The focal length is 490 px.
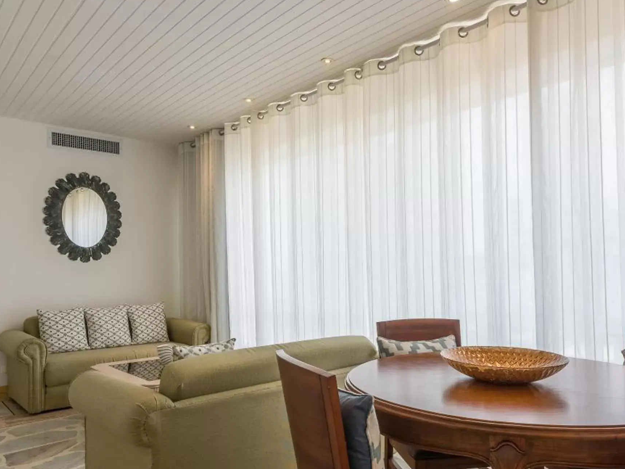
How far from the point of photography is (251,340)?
4.67m

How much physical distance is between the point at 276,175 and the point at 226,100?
774 mm

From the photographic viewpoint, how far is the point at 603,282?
7.85ft

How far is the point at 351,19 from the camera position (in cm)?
302

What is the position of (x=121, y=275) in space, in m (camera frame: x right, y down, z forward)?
(-2.14, 0.48, 5.53)

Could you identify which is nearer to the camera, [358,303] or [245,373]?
[245,373]

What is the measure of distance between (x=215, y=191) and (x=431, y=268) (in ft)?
8.89

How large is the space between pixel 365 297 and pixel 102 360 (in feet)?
8.04

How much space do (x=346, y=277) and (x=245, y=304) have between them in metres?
1.40

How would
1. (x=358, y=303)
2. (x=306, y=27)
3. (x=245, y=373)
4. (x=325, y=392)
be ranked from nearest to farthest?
(x=325, y=392) → (x=245, y=373) → (x=306, y=27) → (x=358, y=303)

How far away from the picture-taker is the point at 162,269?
230 inches

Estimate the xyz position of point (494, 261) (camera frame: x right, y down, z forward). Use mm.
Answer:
(1047, 162, 2804)

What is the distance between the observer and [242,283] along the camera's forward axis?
485 cm

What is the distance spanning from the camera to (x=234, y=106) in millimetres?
4591

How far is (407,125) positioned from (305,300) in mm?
1664

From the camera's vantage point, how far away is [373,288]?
11.7 feet

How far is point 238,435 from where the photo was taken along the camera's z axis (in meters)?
2.25

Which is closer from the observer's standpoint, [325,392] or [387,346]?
[325,392]

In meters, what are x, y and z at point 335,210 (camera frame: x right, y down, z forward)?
(0.18, -0.19, 3.94)

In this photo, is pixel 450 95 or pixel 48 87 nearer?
pixel 450 95

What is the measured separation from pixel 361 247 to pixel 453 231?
32.9 inches

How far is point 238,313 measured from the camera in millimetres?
4841

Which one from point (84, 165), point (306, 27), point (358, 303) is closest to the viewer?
point (306, 27)
